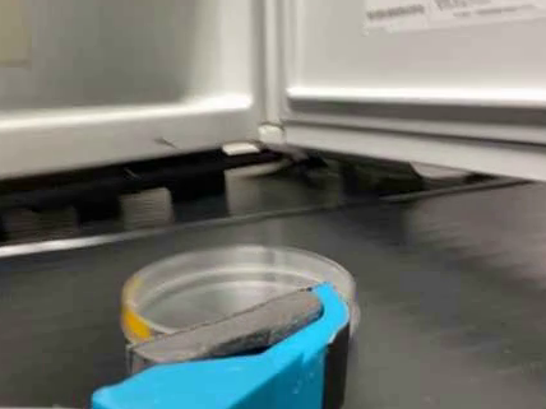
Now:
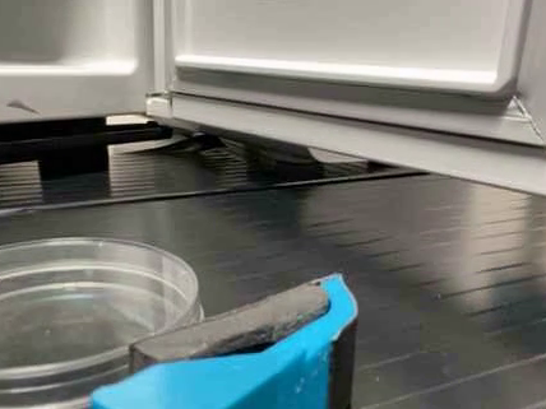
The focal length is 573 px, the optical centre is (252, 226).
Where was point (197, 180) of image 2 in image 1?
[309, 198]
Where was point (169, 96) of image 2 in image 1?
[281, 125]
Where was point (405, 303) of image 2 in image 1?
[519, 295]
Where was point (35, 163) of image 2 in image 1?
[164, 190]
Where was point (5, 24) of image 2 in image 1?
[131, 71]
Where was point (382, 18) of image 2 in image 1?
[484, 47]
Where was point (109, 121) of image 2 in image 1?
[225, 149]
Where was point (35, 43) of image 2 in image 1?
[157, 86]
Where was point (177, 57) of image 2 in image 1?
[289, 91]
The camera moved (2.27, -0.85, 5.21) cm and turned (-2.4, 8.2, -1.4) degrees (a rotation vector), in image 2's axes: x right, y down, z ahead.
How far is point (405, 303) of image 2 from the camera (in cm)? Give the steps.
In image 1: (519, 295)
Lens distortion: small
Without the rotation = (519, 295) rotated by (2.4, -8.2, 1.4) degrees = (423, 273)
Shift in y = 273 - 303 = -30 px
Pixels from centre = 273 - 226 = 47 px
Depth = (focal length × move down - pixels from centre × move ahead) / shift = (573 × (-0.85) - 47 × 5.21) / (-30) = (-487.05 - 244.87) / (-30) = -731.92 / (-30) = 24.4 cm
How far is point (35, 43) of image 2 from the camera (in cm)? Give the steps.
In image 1: (157, 86)
Lens distortion: small
Without the rotation = (157, 86) rotated by (2.4, -8.2, 1.4) degrees = (72, 51)
Shift in x = 72 - 35 = 37 px
Pixels from centre = 72 - 252 = -180 px
Depth = (focal length × move right - pixels from centre × move ahead) / shift = (573 × 2.27 - (-180) × 5.21) / 37 = (1300.71 - (-937.8)) / 37 = 2238.51 / 37 = 60.5 cm
